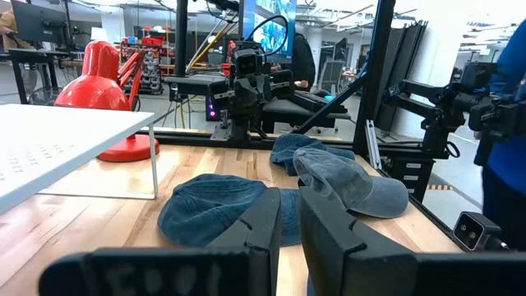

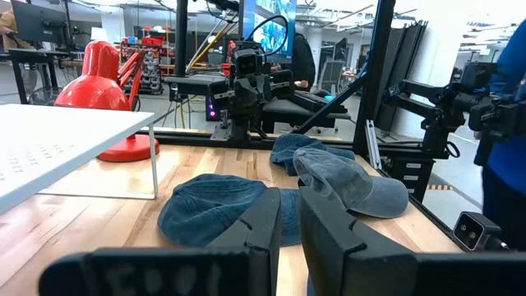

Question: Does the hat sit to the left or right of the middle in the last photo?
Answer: Right.

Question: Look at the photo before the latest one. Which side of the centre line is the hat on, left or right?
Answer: Right.

